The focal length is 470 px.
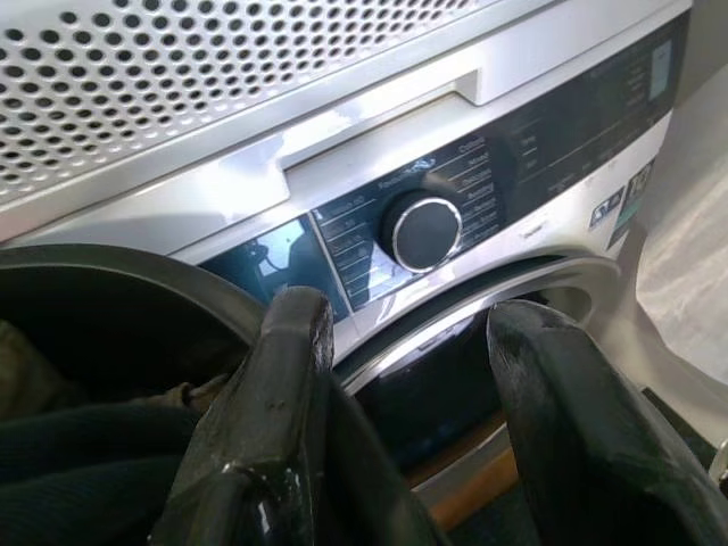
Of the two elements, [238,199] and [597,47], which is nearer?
[238,199]

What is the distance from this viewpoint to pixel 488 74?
0.27 meters

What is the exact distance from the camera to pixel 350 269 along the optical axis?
0.30 metres

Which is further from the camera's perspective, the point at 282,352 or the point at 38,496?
the point at 38,496

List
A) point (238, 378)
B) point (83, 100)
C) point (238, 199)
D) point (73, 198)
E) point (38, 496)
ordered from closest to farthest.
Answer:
point (238, 378)
point (38, 496)
point (83, 100)
point (73, 198)
point (238, 199)

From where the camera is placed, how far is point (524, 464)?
0.08 meters

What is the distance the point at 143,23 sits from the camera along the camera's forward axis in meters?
0.15

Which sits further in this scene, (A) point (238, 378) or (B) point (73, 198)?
(B) point (73, 198)

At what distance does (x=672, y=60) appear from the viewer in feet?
1.12

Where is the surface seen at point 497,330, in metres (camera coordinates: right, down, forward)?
(0.027, 0.012, 0.097)

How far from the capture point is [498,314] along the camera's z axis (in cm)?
9.7

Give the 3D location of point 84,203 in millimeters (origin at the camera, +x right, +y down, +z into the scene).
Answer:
(-124, -30, 201)

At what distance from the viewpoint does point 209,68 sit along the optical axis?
0.18 meters

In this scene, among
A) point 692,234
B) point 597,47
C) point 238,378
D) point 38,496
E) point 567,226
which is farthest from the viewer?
point 692,234

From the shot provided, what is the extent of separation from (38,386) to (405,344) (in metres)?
0.23

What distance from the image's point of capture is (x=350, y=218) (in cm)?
27.9

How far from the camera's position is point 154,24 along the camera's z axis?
15.3 centimetres

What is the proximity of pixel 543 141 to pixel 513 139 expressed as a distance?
0.03 meters

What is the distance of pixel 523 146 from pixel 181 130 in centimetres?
22.0

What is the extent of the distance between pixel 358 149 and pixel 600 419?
0.22m

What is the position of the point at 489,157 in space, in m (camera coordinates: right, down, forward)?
(0.079, -0.075, 0.304)

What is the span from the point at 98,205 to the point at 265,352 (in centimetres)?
17.5

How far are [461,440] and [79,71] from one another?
0.54 metres
